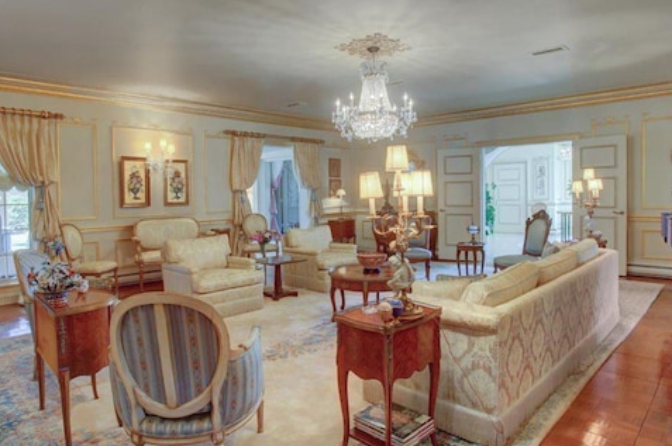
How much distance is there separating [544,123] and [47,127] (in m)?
7.49

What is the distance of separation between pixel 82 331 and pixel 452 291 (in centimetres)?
221

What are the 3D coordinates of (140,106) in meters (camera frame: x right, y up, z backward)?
(-2.94, 1.76, -6.73)

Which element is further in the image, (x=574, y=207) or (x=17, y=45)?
(x=574, y=207)

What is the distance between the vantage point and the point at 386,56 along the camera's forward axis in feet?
15.7

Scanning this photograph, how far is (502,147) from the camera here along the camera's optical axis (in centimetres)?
807

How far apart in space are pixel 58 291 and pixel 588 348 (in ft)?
12.7

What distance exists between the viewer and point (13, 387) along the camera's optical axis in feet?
10.9

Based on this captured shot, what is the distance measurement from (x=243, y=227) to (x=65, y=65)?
372 cm

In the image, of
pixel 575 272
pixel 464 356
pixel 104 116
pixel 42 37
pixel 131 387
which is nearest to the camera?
pixel 131 387

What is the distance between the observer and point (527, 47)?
181 inches

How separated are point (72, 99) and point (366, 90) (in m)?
4.13

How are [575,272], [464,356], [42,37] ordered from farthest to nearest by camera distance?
[42,37], [575,272], [464,356]

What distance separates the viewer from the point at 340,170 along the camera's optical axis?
32.3ft

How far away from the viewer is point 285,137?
28.6ft

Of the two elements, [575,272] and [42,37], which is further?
[42,37]

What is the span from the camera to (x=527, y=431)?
8.56 feet

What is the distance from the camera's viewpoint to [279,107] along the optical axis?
775cm

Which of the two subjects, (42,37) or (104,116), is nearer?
(42,37)

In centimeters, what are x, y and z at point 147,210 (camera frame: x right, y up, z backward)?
(-290, 20, -694)

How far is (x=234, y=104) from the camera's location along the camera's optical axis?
7487mm

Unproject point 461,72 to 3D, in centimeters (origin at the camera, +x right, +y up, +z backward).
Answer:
(154, 186, -554)

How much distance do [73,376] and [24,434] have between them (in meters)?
0.47
